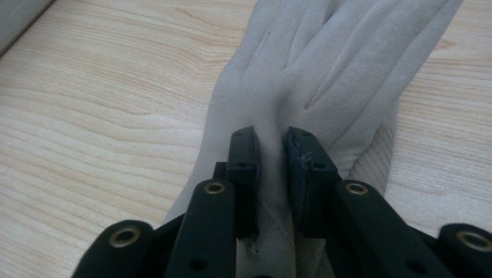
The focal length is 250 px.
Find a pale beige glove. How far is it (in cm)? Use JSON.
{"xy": [330, 56], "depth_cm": 10.6}
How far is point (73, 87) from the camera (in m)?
0.18
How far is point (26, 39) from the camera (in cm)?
21.3
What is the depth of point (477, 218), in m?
0.10
